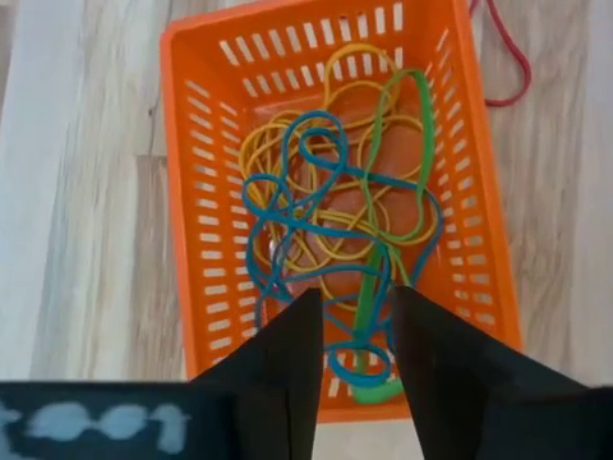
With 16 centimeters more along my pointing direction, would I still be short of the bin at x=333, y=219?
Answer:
no
